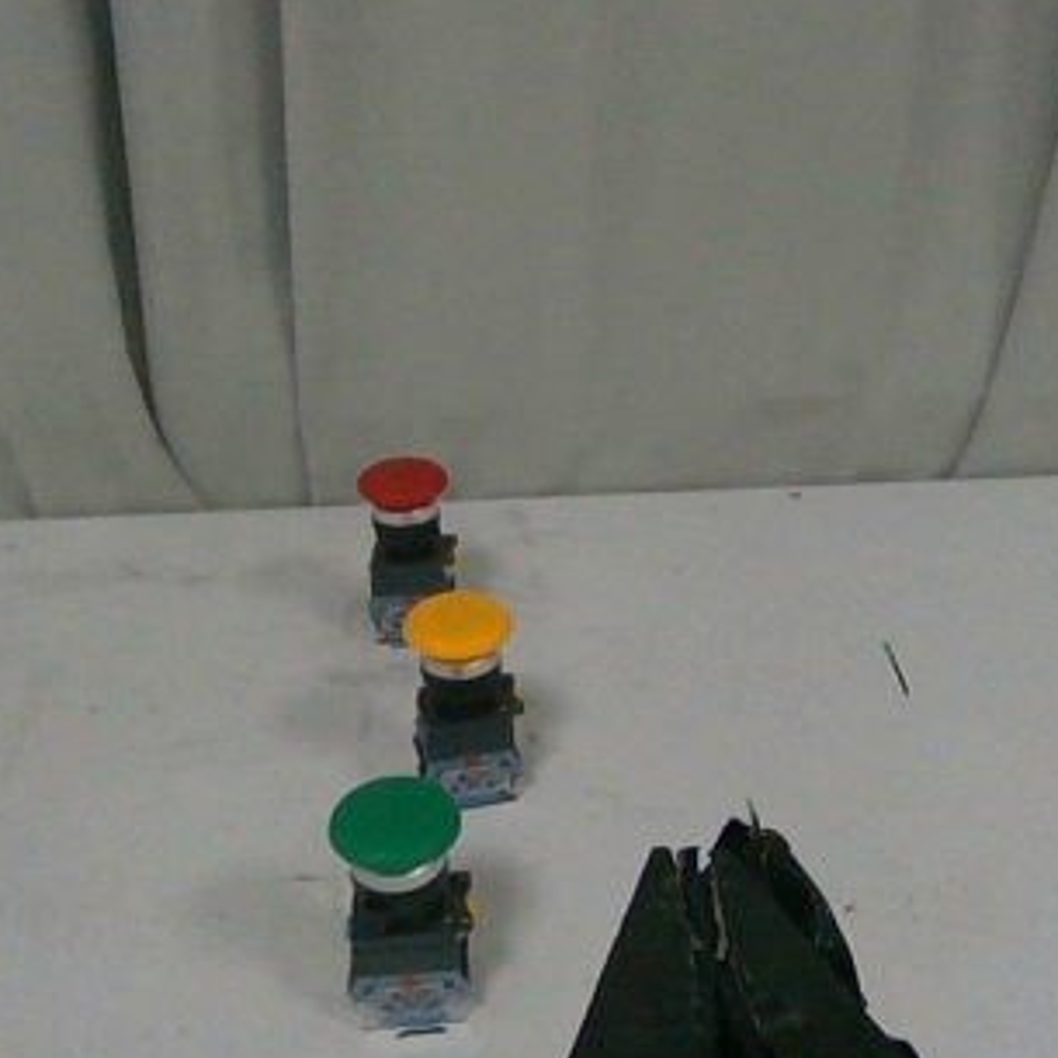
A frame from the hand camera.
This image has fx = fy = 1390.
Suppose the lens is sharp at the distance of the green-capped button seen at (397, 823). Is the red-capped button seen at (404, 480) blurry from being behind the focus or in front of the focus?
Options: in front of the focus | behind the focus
behind the focus
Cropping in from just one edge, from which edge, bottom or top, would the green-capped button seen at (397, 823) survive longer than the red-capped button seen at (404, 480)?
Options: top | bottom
top
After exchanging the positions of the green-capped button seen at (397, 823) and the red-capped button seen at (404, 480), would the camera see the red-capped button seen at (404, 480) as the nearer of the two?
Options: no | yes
yes
